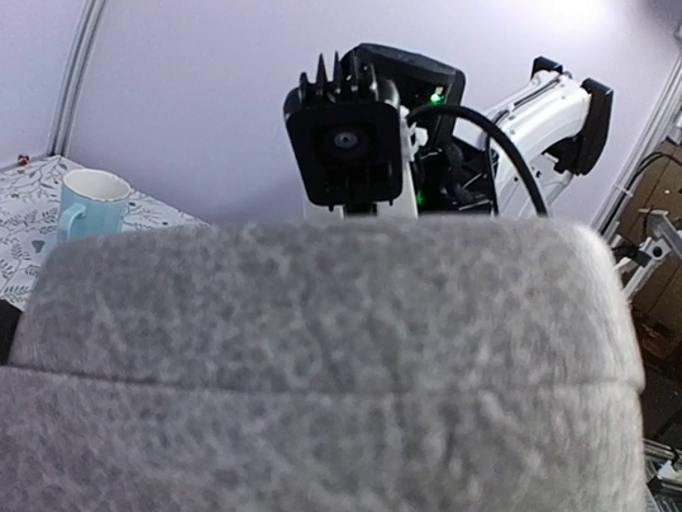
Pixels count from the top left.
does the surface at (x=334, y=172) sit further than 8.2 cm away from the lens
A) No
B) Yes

B

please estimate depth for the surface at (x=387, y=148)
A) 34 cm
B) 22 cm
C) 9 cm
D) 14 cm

D

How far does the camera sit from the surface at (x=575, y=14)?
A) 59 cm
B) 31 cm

A

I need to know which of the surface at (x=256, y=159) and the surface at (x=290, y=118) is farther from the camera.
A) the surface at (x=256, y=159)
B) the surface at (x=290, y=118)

A

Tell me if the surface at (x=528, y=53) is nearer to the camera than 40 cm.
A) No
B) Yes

A

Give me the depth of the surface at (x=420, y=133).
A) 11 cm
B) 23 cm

B

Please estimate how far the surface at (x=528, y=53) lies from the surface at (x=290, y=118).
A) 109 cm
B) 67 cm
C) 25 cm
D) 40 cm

B

